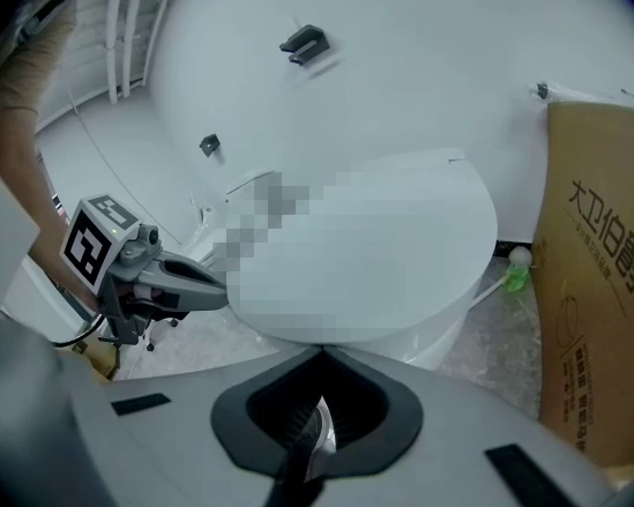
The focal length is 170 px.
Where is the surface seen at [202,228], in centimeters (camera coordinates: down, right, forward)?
(-24.0, -105.1, 145.5)

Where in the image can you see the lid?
(417, 251)

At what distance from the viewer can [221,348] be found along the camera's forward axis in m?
0.822

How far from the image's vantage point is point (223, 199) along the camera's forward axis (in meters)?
1.743

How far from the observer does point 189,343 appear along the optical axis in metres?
0.928

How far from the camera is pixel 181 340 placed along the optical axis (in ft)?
3.224

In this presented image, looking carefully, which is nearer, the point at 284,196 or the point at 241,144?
the point at 284,196

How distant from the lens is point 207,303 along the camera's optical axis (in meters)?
0.172

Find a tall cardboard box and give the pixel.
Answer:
(617, 275)

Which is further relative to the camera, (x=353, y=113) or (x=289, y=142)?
(x=289, y=142)

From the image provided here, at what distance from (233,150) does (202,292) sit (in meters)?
1.408

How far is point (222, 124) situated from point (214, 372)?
5.113 ft

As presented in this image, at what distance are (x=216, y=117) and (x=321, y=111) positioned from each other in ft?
3.045

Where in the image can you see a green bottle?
(515,273)

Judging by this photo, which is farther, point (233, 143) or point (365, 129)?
point (233, 143)

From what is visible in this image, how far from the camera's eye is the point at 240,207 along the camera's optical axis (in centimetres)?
97.1

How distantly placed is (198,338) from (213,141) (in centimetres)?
148.1

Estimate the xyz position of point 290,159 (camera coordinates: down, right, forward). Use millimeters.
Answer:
(-551, -159, 962)

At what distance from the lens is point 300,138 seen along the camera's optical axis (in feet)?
2.740

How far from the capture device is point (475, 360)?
0.364 meters
